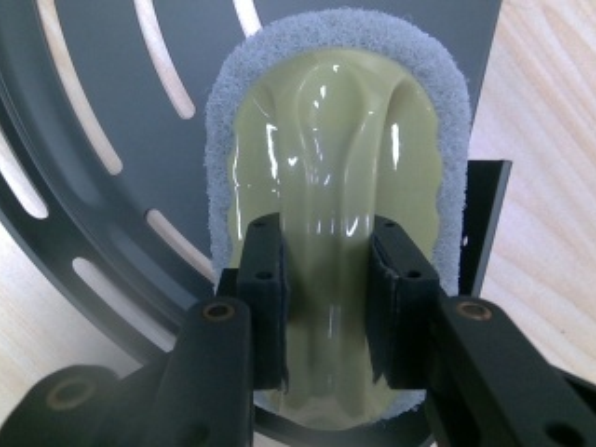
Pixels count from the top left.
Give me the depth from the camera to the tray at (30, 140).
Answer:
approximately 0.171 m
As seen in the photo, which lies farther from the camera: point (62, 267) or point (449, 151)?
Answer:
point (62, 267)
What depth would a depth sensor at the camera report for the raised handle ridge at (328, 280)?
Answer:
approximately 0.091 m
